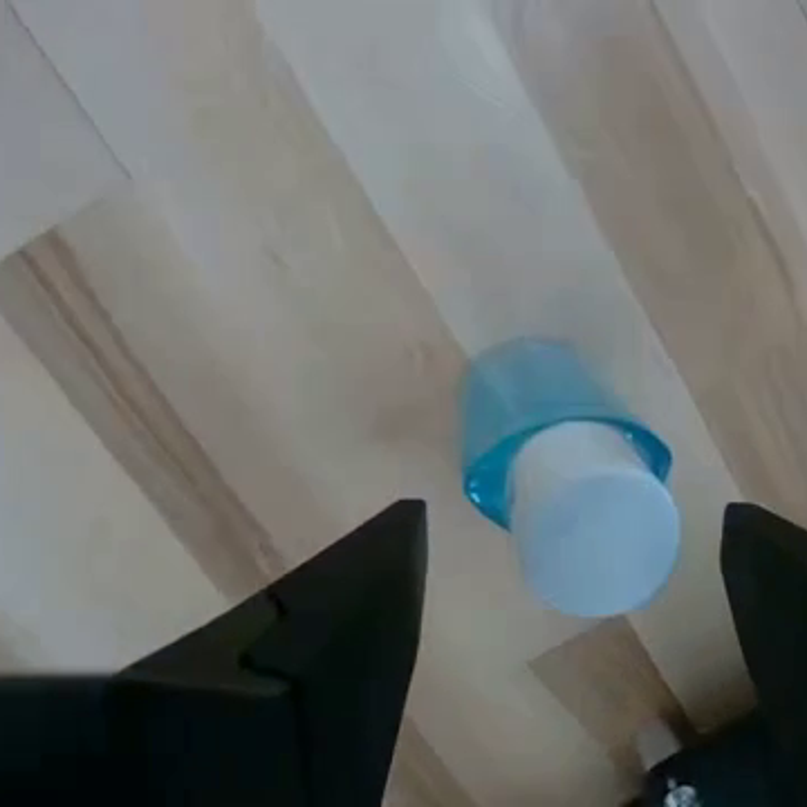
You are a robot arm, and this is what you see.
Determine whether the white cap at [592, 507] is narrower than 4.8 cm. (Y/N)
Y.
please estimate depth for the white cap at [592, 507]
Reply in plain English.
From the viewpoint of this photo, the white cap at [592, 507] is 10.0 cm away.
